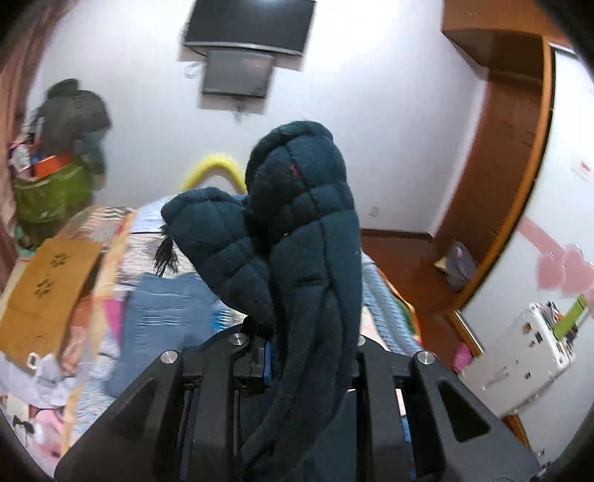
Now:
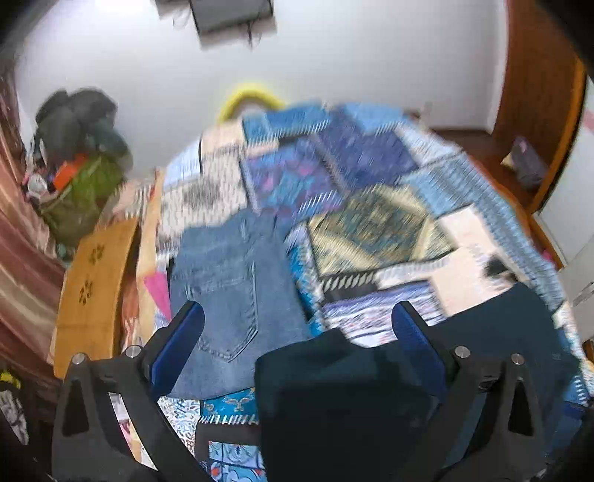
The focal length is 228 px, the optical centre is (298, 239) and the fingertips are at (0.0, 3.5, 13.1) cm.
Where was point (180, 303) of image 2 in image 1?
[131, 327]
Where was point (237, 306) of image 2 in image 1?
[173, 340]
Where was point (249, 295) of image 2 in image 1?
[183, 335]
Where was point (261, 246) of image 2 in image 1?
[197, 305]
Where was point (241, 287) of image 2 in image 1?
[178, 328]
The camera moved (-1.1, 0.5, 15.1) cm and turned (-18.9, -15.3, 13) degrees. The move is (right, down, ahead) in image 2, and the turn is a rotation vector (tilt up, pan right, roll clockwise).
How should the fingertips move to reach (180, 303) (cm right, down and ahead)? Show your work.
Match in image 1: (131, 327)
Lens distortion: too large to triangulate
Depth by eye ≈ 30.8 cm
Right of the camera ≈ -18.1 cm
Down from the camera ≈ 9.9 cm
From the fingertips = (right, down, depth) − fingertips = (-18.1, 9.9, 30.8) − (0.0, 3.5, 13.1) = (-18.1, 6.4, 17.7) cm
Would the fingertips close on that exact spot? no
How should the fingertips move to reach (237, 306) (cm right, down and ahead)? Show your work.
Match in image 1: (173, 340)
Lens distortion: too large to triangulate
Depth by eye ≈ 29.1 cm
Right of the camera ≈ -8.2 cm
Down from the camera ≈ 9.1 cm
From the fingertips = (right, down, depth) − fingertips = (-8.2, 9.1, 29.1) − (0.0, 3.5, 13.1) = (-8.2, 5.6, 16.0) cm
Would the fingertips close on that exact spot? no
